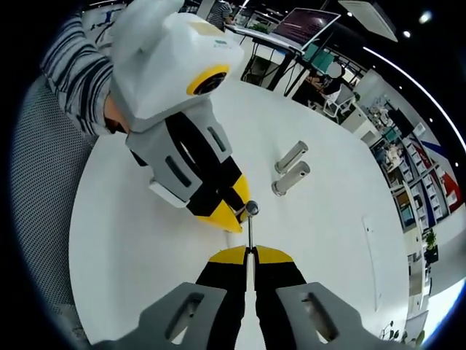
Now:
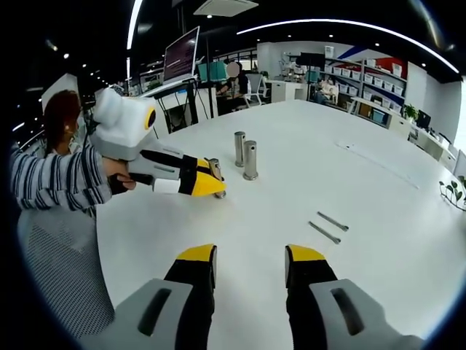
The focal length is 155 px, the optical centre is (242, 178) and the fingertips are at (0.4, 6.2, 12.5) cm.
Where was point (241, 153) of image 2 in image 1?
[288, 162]
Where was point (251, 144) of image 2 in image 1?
[304, 170]
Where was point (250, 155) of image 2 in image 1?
[295, 176]
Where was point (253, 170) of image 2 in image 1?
[286, 187]
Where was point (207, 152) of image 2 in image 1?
[261, 129]
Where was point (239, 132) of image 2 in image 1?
[303, 143]
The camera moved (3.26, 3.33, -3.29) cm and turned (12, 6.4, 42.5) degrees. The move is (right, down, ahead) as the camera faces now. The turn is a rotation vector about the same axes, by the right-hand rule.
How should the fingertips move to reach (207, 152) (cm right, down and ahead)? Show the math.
In image 1: (261, 129)
Lens distortion: small
With the camera's turn undone = (261, 129) rotated by (-12, -6.4, -42.5) degrees = (219, 166)
Shift in y = 166 − 152 = 14 px
Pixels from centre = 166 − 178 = -12 px
Depth = (focal length × move down − pixels from centre × move ahead) ÷ shift = (155 × 3.33 − (-12) × (-3.29)) ÷ 14 = (516.15 − 39.48) ÷ 14 = 476.67 ÷ 14 = 34.0 cm
Right of the camera ≈ -7.8 cm
Down from the camera ≈ -6.0 cm
Offset = (right, down, depth) − fingertips = (-7.8, -6.0, 34.0) − (0.4, 6.2, 12.5) = (-8.2, -12.2, 21.5) cm
If I closed now, would that point be between the fingertips? no
